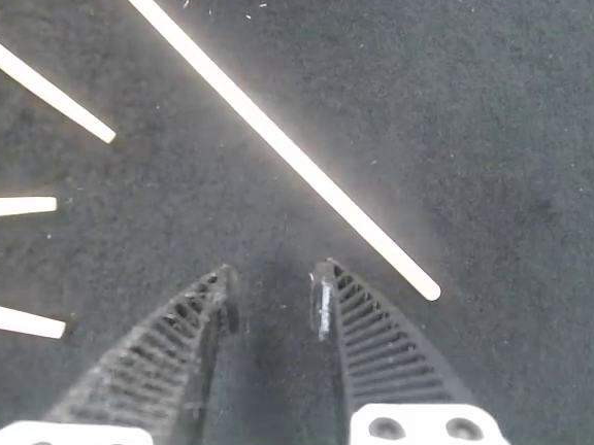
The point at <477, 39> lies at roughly 19 cm from the camera.
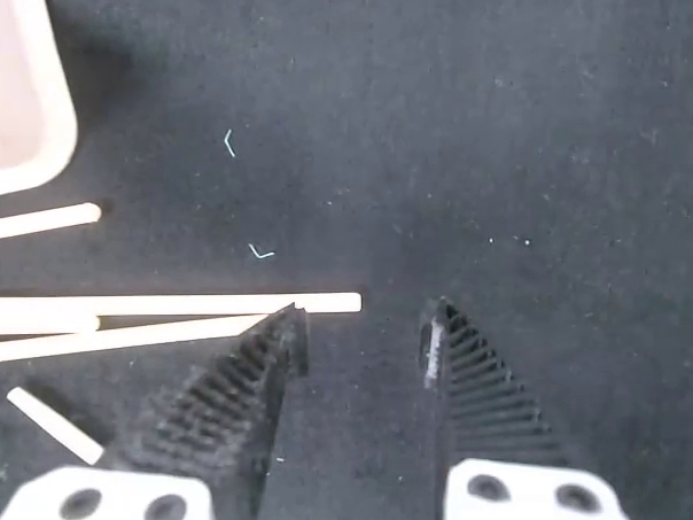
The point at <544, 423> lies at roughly 9 cm from the camera.
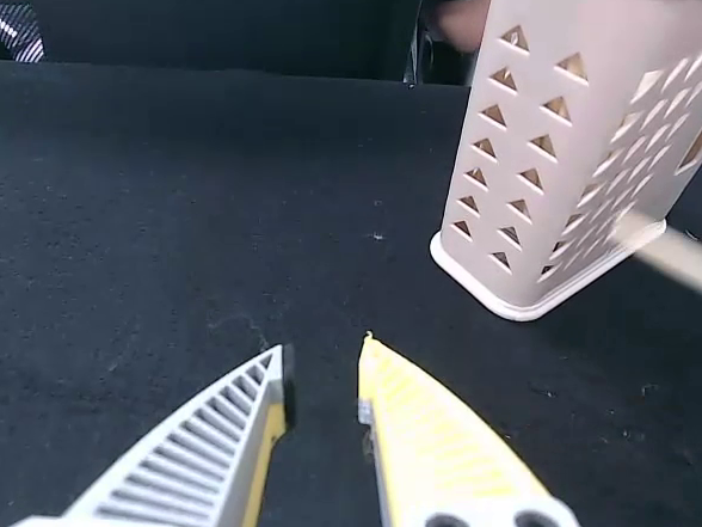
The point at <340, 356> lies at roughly 25 cm from the camera.
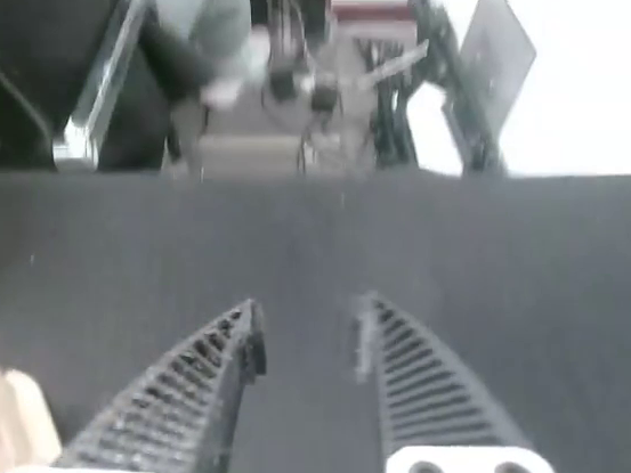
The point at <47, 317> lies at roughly 22 cm from the camera.
